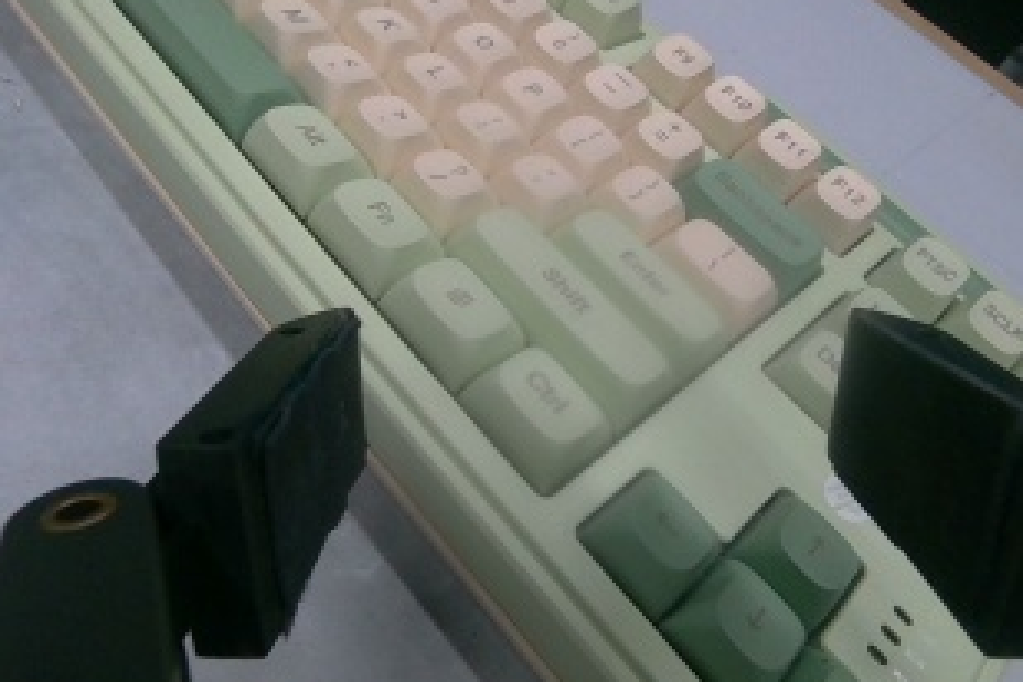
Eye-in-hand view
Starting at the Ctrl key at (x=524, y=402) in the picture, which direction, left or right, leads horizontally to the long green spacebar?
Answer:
Left.
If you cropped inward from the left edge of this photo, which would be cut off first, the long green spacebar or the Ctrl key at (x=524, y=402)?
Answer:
The long green spacebar.
